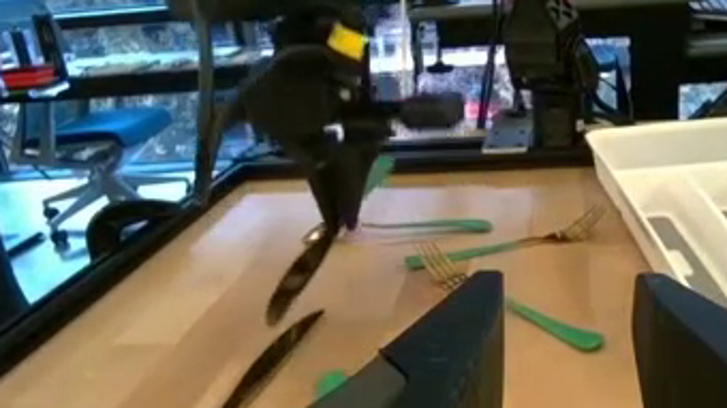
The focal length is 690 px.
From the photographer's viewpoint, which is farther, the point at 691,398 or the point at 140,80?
the point at 140,80

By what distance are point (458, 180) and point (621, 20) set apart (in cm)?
44.4

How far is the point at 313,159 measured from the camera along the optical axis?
1.528 feet

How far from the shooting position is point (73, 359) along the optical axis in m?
0.50

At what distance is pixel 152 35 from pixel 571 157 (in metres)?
3.06

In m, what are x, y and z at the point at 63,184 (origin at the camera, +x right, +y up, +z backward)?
(-1.250, 0.085, -3.202)

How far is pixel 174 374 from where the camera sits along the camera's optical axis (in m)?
0.46

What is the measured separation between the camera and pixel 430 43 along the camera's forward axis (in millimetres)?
1153

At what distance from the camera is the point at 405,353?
0.254 feet

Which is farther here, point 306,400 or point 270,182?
point 270,182

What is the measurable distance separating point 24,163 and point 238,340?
2.67 meters

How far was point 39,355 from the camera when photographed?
1.681 ft

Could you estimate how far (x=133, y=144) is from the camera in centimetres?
289.7

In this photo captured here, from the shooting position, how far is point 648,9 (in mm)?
949

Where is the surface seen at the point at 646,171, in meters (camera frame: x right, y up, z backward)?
(0.241, 0.027, -0.558)

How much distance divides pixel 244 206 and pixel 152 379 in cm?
30.0

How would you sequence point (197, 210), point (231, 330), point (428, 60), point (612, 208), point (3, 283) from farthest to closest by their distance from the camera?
1. point (3, 283)
2. point (428, 60)
3. point (197, 210)
4. point (612, 208)
5. point (231, 330)
